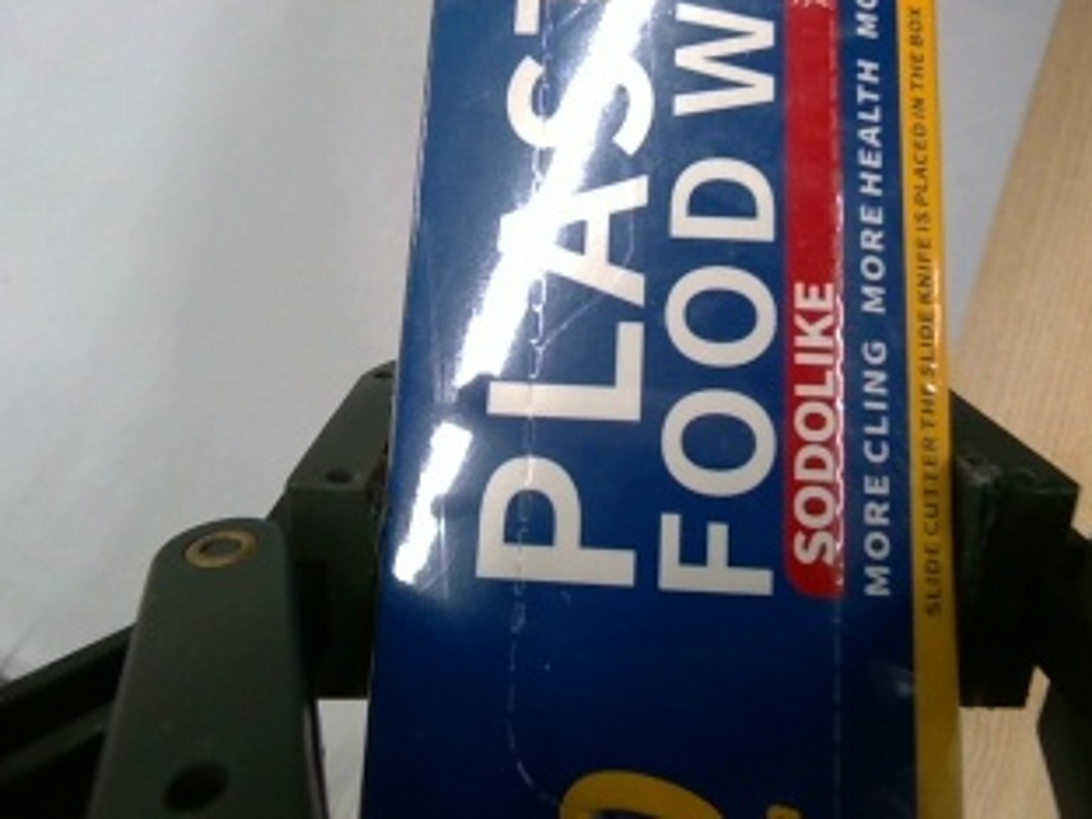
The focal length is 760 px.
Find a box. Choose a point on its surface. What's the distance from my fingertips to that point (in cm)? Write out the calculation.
Where the fingertips would meet: at (631, 413), depth ≈ 11.2 cm
Box: at (670, 614), depth ≈ 6.7 cm
Forward = object depth - fingertip depth = 6.7 - 11.2 = -4.5 cm
Right of the fingertips ≈ -0.1 cm
Down from the fingertips ≈ 1.7 cm
Total distance = √(forward² + right² + down²) = √((-4.5)² + (-0.1)² + 1.7²) = 4.8 cm
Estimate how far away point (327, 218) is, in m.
0.184
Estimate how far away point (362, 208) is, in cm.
18.5
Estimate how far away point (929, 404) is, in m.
0.069
